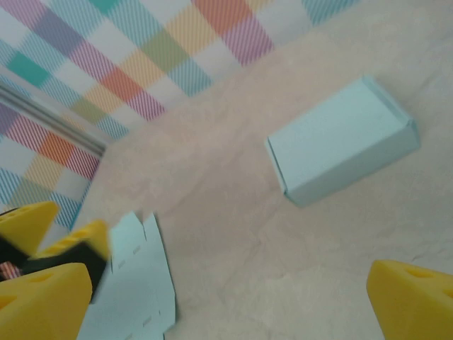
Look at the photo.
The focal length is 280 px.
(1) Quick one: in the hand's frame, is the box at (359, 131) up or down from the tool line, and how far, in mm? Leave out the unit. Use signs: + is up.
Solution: -25
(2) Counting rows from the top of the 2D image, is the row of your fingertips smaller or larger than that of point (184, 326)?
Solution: smaller
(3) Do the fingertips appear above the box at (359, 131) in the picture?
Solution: no
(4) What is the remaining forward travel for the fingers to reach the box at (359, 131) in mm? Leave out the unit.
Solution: 232
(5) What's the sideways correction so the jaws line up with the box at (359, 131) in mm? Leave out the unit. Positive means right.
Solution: 150
